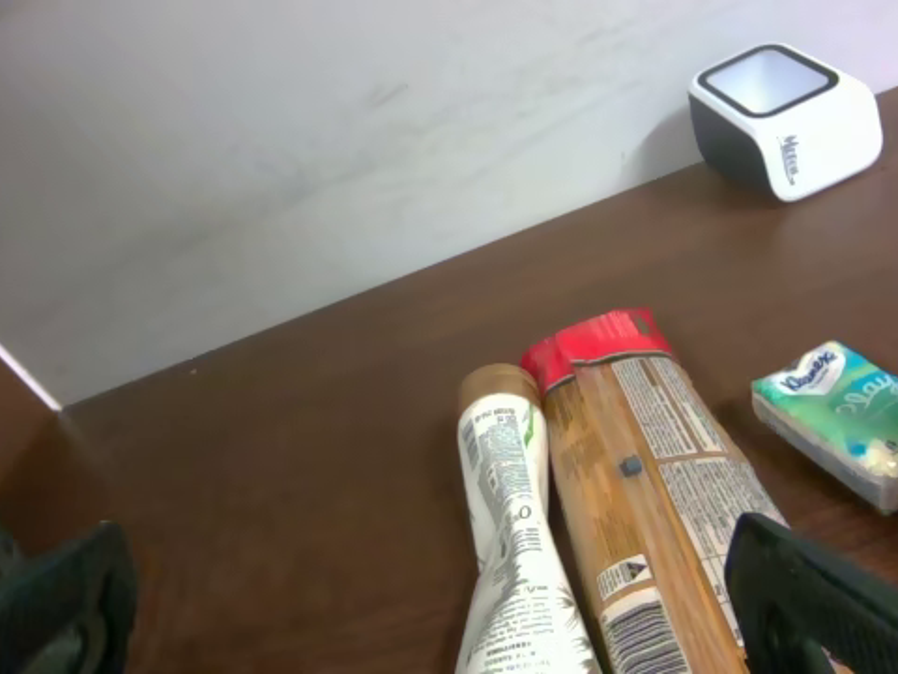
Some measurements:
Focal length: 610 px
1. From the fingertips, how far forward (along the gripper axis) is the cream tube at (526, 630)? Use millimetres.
Roughly 79 millimetres.
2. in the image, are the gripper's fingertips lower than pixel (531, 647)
No.
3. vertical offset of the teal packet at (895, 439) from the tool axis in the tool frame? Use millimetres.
It's 68 millimetres down.
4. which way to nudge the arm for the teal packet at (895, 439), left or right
Right, no doubt.
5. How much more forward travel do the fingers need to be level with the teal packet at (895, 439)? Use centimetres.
The teal packet at (895, 439): 13 centimetres.
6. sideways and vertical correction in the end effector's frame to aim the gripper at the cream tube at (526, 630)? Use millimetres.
The gripper should go 34 millimetres right and 118 millimetres down.
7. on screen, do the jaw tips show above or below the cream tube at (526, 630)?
In the picture, the jaw tips are above the cream tube at (526, 630).
